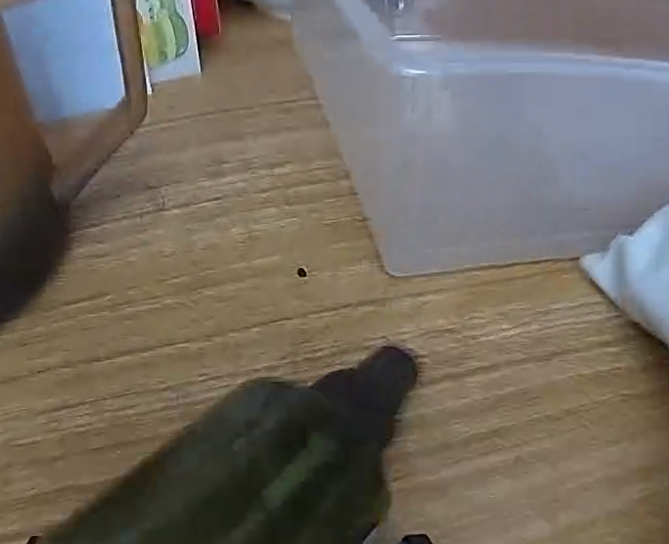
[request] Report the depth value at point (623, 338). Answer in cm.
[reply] 16.7 centimeters
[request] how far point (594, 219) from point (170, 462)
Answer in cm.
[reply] 14.3 centimeters
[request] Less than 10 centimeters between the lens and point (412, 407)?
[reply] Nope
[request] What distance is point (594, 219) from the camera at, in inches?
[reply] 6.8 inches
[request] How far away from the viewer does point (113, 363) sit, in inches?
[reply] 6.0 inches
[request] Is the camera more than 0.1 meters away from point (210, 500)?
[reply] Nope
